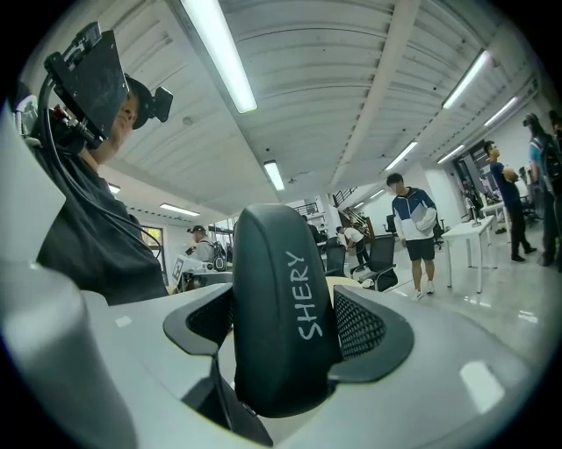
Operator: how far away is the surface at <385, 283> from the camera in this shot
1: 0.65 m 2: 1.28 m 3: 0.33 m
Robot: 2
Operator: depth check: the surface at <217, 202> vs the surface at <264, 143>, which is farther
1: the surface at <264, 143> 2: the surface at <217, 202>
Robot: 2
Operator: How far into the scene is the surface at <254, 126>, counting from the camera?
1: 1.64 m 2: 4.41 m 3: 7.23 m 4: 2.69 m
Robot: 1
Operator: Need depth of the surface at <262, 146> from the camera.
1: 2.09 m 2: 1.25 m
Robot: 1
